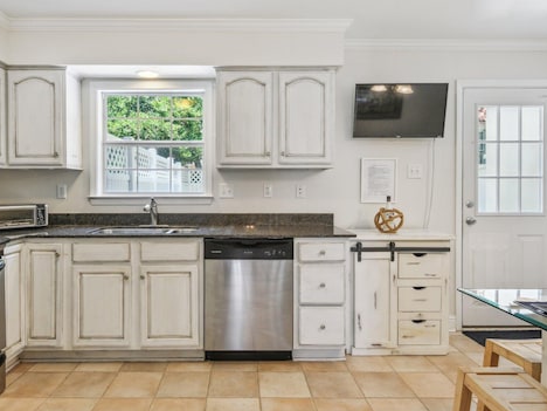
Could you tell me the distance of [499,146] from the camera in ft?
12.4

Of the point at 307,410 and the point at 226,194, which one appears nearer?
the point at 307,410

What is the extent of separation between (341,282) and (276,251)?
515 millimetres

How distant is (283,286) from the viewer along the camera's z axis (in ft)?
9.56

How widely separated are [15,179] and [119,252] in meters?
1.31

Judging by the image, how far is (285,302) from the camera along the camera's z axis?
292cm

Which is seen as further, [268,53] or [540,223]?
[540,223]

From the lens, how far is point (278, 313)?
9.59 feet

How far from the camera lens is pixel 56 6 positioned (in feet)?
9.30

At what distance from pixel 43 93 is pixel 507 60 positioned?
3.85 metres

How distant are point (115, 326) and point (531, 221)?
3.52 meters

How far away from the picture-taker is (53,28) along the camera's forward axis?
3032 millimetres

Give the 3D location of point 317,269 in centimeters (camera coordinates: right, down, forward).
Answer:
(30, 45, 295)

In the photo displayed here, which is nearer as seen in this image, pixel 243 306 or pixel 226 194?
pixel 243 306

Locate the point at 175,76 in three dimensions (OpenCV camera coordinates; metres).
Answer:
(-0.82, -1.07, 3.44)

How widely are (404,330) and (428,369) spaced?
30 cm

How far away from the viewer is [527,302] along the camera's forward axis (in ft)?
5.71

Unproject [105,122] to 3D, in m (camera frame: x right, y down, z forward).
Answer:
(-1.45, -0.72, 3.52)

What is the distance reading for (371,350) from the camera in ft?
10.2

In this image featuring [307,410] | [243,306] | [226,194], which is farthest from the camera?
[226,194]

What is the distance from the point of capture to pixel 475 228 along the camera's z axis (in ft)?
12.4

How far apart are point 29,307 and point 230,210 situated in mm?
1656

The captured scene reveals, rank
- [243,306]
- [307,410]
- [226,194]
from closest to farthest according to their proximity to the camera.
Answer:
[307,410] → [243,306] → [226,194]
